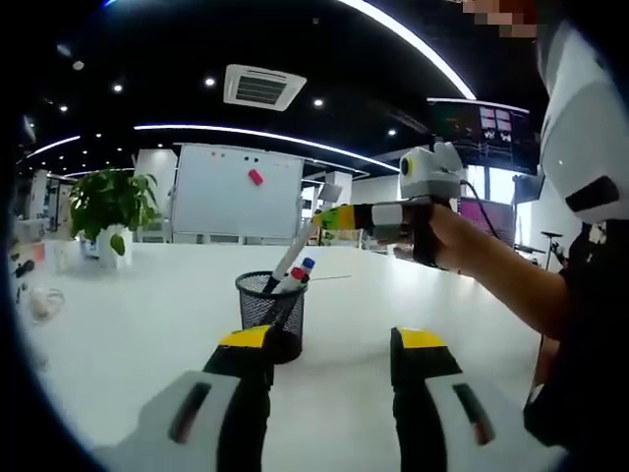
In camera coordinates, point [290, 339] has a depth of 228 millimeters.
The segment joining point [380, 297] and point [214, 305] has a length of 378 millimeters.
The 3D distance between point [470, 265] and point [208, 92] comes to 3569 millimeters.
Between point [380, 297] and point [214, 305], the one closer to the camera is point [214, 305].
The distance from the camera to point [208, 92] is 2164 millimeters.
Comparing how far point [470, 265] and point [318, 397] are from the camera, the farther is point [470, 265].
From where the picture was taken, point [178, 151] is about 3961 millimeters away.
